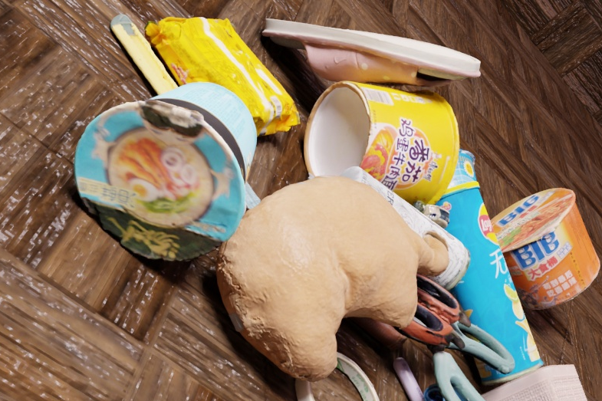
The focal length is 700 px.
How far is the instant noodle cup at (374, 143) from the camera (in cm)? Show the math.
Edges: (303, 142), (459, 142)
True span ~ 16.0 cm
Apparent span = 459 - 303 = 156 px
Distance from the camera = focal length * true span / apparent span = 700 * 16.0 / 156 = 71.8 cm
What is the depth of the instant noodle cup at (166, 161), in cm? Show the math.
Edges: (74, 159), (253, 159)
True span ~ 12.7 cm
Apparent span = 253 - 74 = 179 px
Distance from the camera = focal length * true span / apparent span = 700 * 12.7 / 179 = 49.7 cm
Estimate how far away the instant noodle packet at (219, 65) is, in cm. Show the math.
Edges: (171, 16), (269, 134)
True span ~ 14.1 cm
Apparent span = sqrt((269 - 171)**2 + (134 - 16)**2) = 153 px
Distance from the camera = focal length * true span / apparent span = 700 * 14.1 / 153 = 64.5 cm
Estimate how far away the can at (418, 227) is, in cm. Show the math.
Edges: (356, 166), (458, 283)
True span ~ 14.7 cm
Apparent span = sqrt((458 - 356)**2 + (283 - 166)**2) = 155 px
Distance from the camera = focal length * true span / apparent span = 700 * 14.7 / 155 = 66.4 cm
